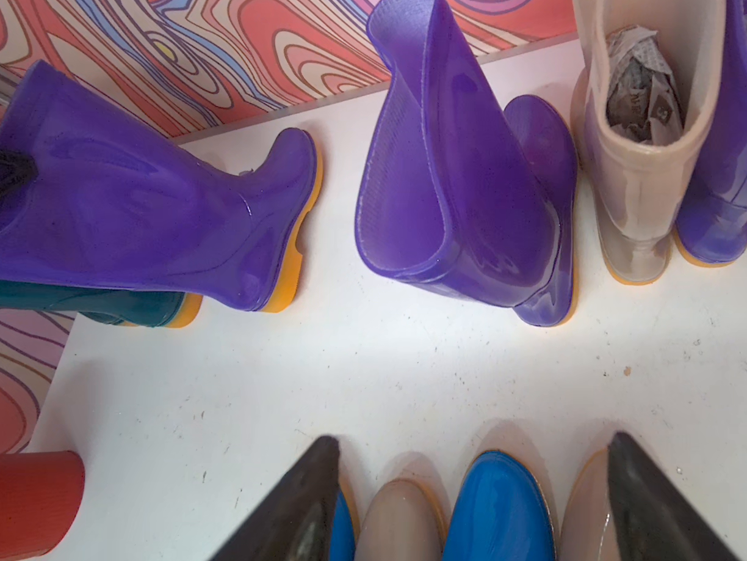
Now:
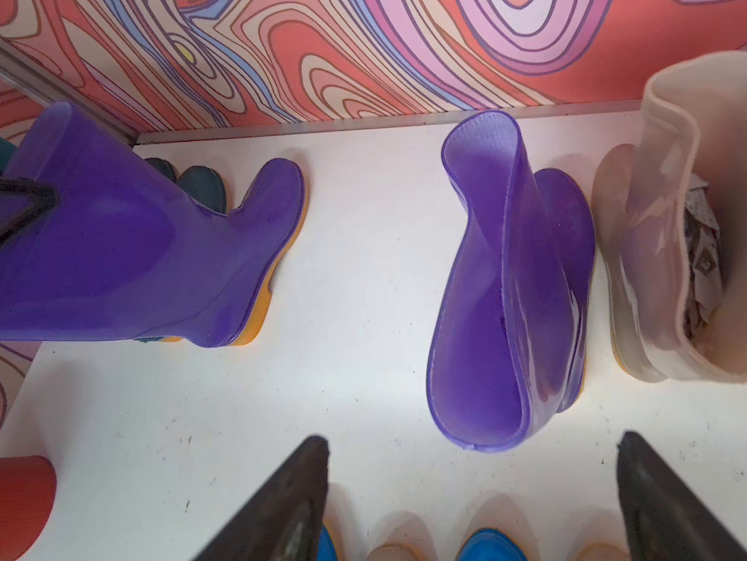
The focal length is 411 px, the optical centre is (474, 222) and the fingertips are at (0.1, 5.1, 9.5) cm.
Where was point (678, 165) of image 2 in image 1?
out of view
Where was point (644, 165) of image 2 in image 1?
[583, 18]
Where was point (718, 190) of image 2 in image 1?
[669, 38]
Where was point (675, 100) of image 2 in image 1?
out of view
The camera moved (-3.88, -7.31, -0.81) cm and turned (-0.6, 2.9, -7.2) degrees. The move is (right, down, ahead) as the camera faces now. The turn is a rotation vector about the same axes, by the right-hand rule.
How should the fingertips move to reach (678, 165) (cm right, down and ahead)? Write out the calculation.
Same point in image 1: out of view, so can't triangulate
Depth ~ 20.5 cm
Right of the camera = (x - centre x) * depth / focal length = (678 - 474) * 20.5 / 411 = 10.2 cm
Down from the camera = (y - centre y) * depth / focal length = (165 - 222) * 20.5 / 411 = -2.8 cm
Offset = (right, down, depth) - fingertips = (10.2, -2.8, 20.5) - (0.1, 5.1, 9.5) = (10.1, -7.9, 11.0) cm
Between the fingers? no
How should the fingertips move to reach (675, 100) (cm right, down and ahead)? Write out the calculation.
Same point in image 1: out of view, so can't triangulate
Depth ~ 22.4 cm
Right of the camera ~ 11.0 cm
Down from the camera ~ -6.2 cm
Offset = (right, down, depth) - fingertips = (11.0, -6.2, 22.4) - (0.1, 5.1, 9.5) = (10.9, -11.3, 12.9) cm
Between the fingers? no
